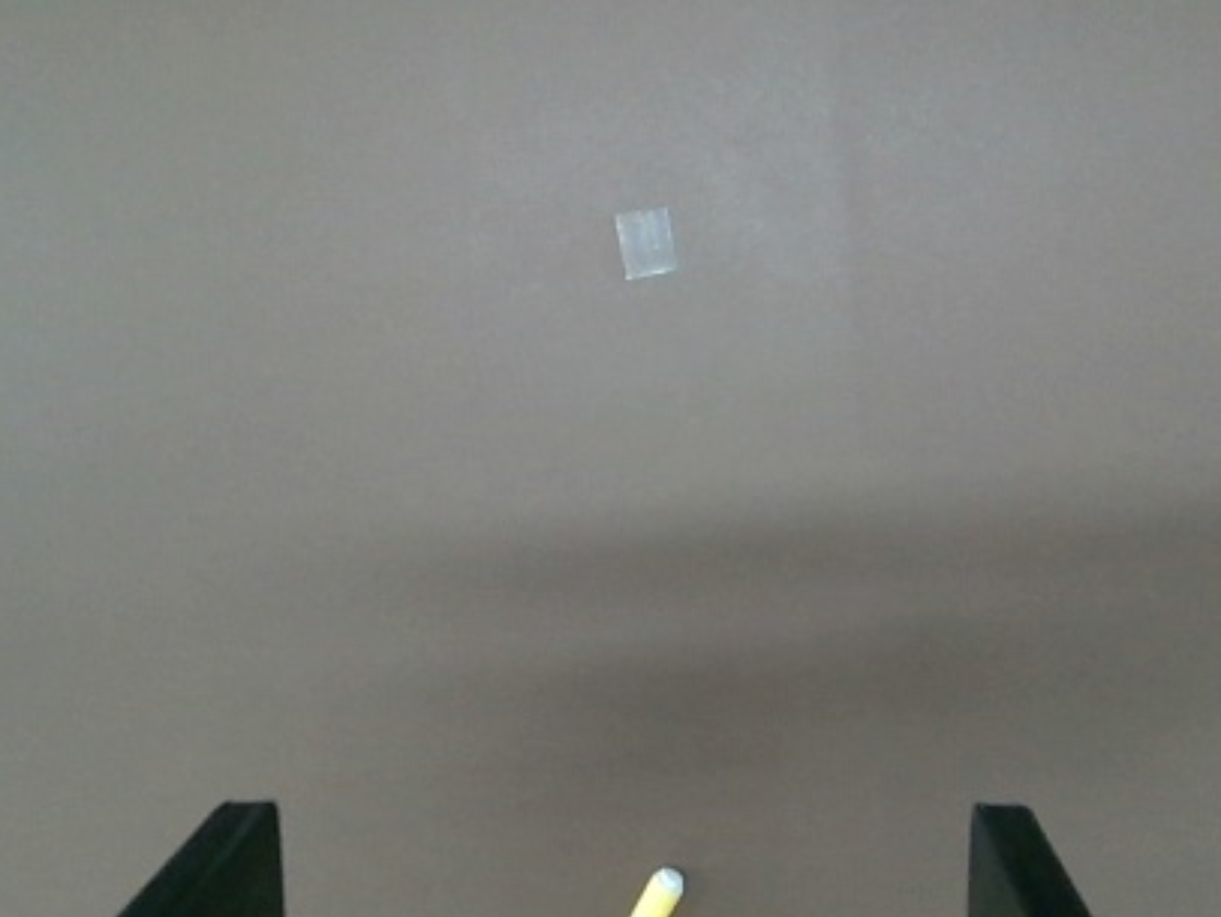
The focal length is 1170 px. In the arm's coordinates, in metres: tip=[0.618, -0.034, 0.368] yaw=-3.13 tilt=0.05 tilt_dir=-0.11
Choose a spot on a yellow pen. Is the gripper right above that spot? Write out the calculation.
Yellow pen: at (663, 894)
Spot straight below the gripper: (723, 457)
Gap right in the image ~ -0.031 m
Gap up in the image ~ -0.205 m
Image right, in the arm's axes = (cos(yaw), sin(yaw)) = (cos(-3.13), sin(-3.13)) = (-1.000, -0.012)
Image up, in the arm's axes = (-sin(yaw), cos(yaw)) = (0.012, -1.000)
Move = gap right * image right + gap up * image up = -0.031 * (-1.000, -0.012) + (-0.205) * (0.012, -1.000) = (0.029, 0.205) m
Goal = tip + move = (0.618, -0.034) + (0.029, 0.205) = (0.647, 0.171) m
Length of the move = sqrt(0.029**2 + 0.205**2) = 0.207 m
Lined up (within 0.02 m)? 0.207 >= 0.02, so no
